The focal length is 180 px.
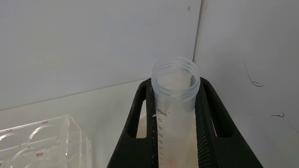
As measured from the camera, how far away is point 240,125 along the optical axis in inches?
8.70

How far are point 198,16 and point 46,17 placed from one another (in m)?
0.202

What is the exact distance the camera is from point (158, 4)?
0.786ft

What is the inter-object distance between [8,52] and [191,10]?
0.251 metres

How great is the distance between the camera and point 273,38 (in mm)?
145

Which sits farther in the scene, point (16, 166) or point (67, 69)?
point (67, 69)

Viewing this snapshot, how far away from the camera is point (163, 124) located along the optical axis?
123 mm

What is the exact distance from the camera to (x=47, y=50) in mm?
248

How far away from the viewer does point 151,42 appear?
281mm

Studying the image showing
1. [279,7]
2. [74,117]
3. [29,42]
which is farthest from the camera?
[74,117]

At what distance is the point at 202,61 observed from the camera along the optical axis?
0.949ft

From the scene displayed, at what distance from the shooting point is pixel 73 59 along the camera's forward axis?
0.268m

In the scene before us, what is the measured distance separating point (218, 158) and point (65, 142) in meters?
0.165

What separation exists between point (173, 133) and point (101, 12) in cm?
18.0

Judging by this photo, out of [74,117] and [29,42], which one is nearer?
[29,42]

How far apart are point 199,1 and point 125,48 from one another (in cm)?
12.6

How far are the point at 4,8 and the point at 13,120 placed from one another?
0.174m

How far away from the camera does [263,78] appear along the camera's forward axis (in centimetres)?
16.5

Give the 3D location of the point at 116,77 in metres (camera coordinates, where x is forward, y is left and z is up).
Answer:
(0.315, 0.057, 0.011)

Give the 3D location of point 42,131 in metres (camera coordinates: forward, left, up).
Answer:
(0.199, 0.117, -0.052)

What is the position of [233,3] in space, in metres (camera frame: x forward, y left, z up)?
(0.185, -0.089, 0.085)

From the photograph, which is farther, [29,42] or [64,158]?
[29,42]

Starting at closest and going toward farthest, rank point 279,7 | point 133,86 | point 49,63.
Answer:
point 279,7 → point 49,63 → point 133,86
